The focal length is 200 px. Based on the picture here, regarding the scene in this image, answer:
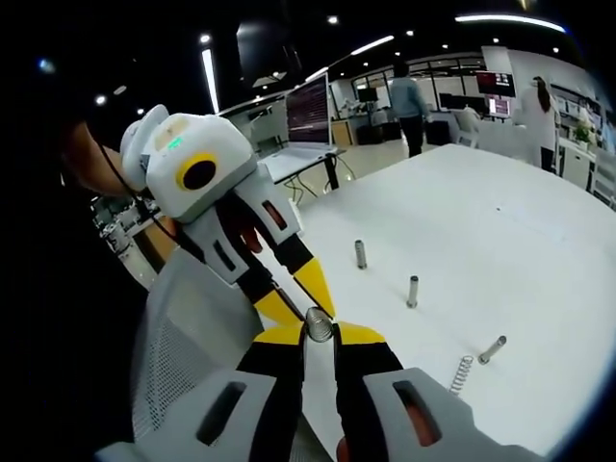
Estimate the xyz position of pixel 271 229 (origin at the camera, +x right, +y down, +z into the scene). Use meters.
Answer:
(-0.032, -0.004, 0.146)

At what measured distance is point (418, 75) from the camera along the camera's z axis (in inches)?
150.21

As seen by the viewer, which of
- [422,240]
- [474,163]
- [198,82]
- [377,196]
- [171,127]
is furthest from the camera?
[198,82]

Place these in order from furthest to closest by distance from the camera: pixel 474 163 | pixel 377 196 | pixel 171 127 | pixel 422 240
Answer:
1. pixel 474 163
2. pixel 377 196
3. pixel 422 240
4. pixel 171 127

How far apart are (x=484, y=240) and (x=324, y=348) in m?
0.368

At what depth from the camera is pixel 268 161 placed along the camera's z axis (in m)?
0.737

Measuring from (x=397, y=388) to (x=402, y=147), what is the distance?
179.83 inches

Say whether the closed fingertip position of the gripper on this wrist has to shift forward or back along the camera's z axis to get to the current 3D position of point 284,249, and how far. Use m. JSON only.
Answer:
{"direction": "forward", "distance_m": 0.019}

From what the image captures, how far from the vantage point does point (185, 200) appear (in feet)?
0.365

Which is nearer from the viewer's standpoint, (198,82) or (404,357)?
(404,357)

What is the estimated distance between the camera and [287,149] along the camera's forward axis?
2.576 feet

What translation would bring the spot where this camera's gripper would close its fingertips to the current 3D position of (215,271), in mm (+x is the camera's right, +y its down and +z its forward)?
(-80, -34, 13)

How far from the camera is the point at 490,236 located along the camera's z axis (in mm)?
312

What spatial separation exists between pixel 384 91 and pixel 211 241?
6470mm

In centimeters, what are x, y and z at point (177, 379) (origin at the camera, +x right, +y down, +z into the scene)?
(-15.9, 16.6, 14.9)

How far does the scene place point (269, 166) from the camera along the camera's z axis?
651 millimetres

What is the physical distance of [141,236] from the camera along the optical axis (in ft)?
5.333

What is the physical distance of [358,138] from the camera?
4671mm

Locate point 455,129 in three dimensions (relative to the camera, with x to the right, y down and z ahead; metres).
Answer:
(2.837, -2.148, 3.000)

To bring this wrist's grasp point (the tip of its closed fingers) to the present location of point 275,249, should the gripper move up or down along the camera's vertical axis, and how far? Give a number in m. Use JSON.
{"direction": "up", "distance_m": 0.051}

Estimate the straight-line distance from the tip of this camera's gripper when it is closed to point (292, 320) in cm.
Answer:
2.4

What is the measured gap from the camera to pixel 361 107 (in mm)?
4618

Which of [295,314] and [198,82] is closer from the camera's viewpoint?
[295,314]

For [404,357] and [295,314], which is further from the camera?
[404,357]

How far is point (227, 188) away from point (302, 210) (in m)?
0.501

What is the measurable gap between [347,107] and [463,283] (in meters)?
5.851
